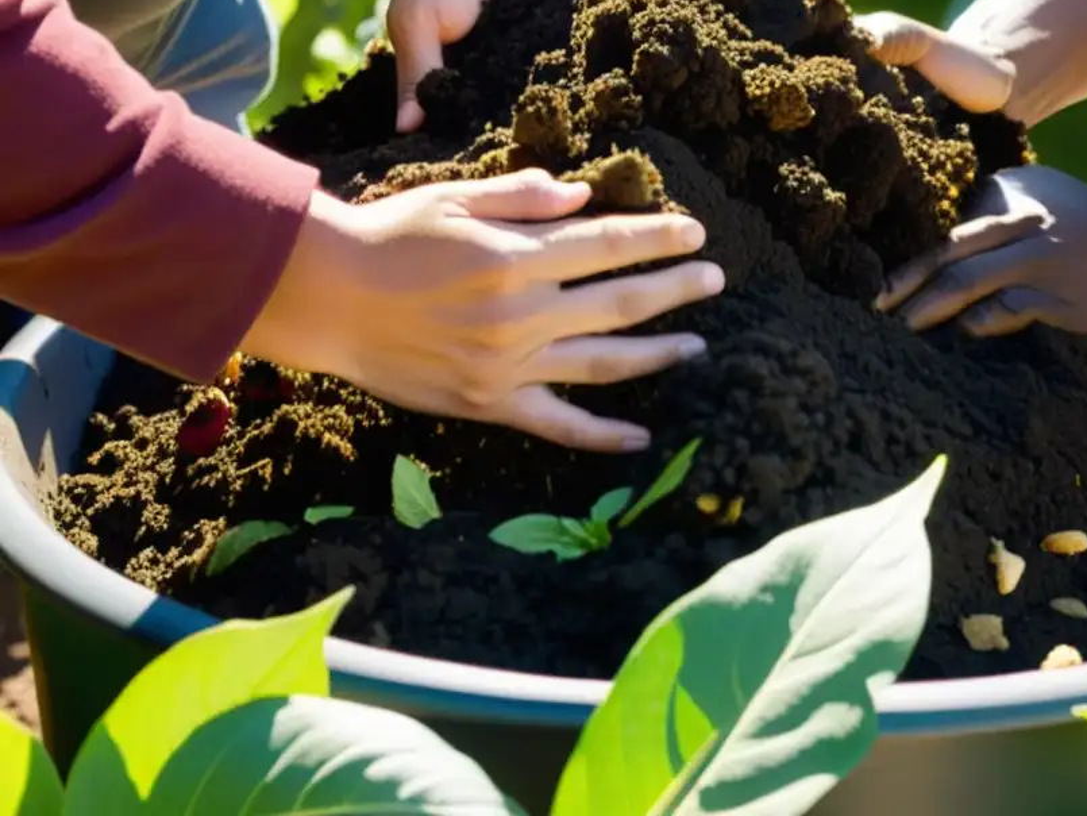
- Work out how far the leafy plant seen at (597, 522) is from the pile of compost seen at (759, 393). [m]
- about 0.070 m
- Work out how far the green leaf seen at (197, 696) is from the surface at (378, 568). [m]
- about 0.166 m
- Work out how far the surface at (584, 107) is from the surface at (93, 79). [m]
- about 0.187 m
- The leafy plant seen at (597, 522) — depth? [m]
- about 0.851 m
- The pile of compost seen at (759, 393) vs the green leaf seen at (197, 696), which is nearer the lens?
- the green leaf
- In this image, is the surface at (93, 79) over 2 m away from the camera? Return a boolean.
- false
